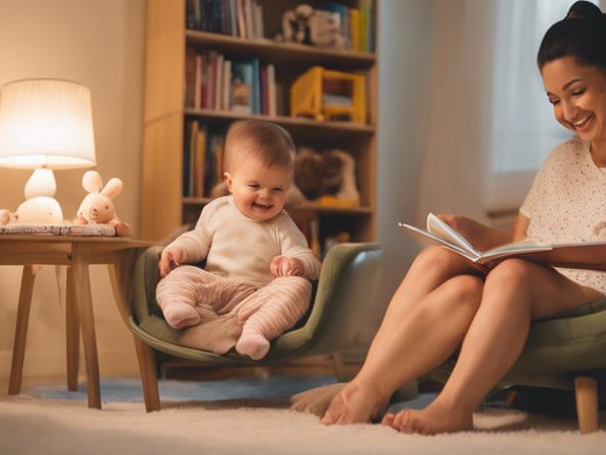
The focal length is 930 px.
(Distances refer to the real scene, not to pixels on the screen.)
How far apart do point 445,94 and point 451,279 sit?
2.19 meters

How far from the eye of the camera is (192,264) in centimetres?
247

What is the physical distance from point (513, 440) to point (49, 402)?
132cm

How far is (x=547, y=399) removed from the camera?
87.3 inches

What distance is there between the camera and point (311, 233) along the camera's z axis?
11.9 feet

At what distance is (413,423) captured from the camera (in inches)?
68.6

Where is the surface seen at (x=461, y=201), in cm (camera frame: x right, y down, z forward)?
(67, -11, 388)

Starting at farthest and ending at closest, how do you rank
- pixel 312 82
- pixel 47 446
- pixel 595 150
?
pixel 312 82
pixel 595 150
pixel 47 446

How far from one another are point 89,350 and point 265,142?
0.68m

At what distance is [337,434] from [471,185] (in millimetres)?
2253

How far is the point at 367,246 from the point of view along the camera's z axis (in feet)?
7.59

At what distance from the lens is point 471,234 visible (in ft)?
7.17

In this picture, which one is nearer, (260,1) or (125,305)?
(125,305)

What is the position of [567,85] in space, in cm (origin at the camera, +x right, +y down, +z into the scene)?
(60, -32, 206)

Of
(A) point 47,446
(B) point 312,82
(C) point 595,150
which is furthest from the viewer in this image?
(B) point 312,82

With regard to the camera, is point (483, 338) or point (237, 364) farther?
point (237, 364)

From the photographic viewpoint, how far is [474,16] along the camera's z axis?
3.88m

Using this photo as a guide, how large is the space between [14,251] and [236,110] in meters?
1.36

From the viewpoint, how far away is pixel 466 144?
3.89 meters

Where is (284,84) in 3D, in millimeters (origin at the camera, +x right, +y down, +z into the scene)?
(-78, -615, 4003)

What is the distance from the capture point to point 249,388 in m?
2.96

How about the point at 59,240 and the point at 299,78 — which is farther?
the point at 299,78

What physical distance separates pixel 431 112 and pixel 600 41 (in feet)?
6.76
